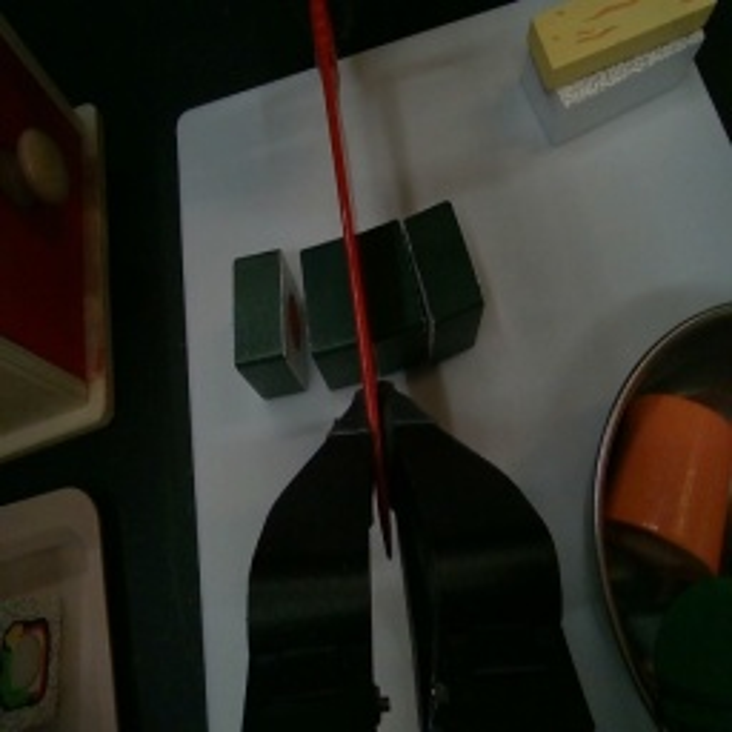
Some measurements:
**Question:** I want the one farther from the camera, point <647, 401> or point <576, 370>.
**Answer:** point <576, 370>

**Question:** If I'm looking through this camera, how far away is point <576, 175>? Give it in metres. Digits only.
**Answer:** 0.204

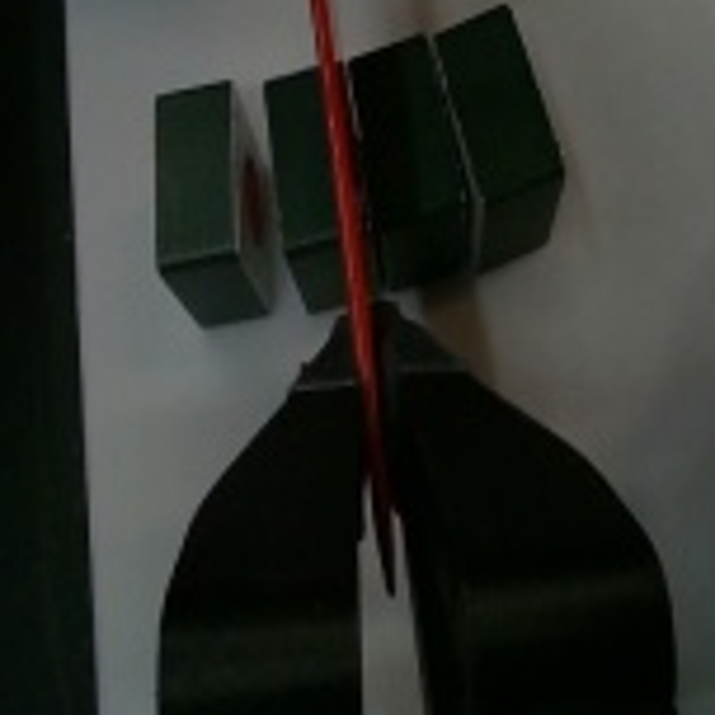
**Question:** If I'm looking through this camera, how far away is point <355, 21>? Give it in metres. Digits only.
**Answer:** 0.207

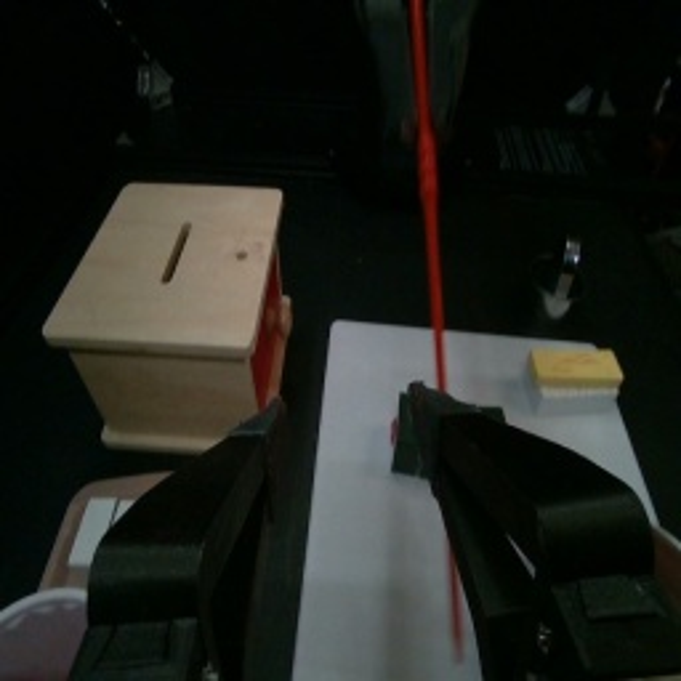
**Question:** If I'm looking through this camera, how far away is point <232, 384>? Give it in metres. Digits only.
**Answer:** 0.311

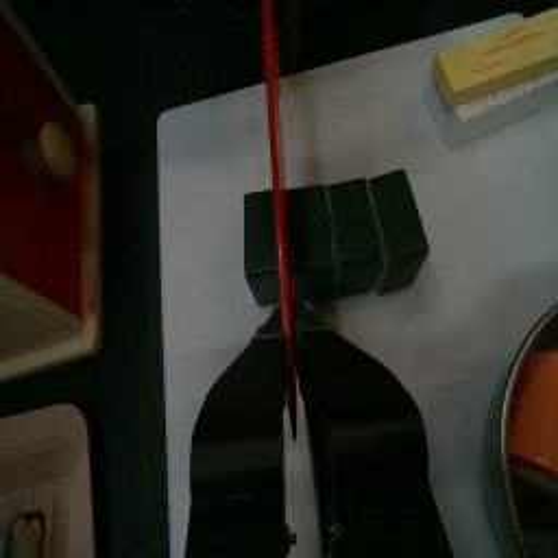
**Question:** If I'm looking through this camera, how far away is point <75, 467>? Give it in metres. Digits only.
**Answer:** 0.181

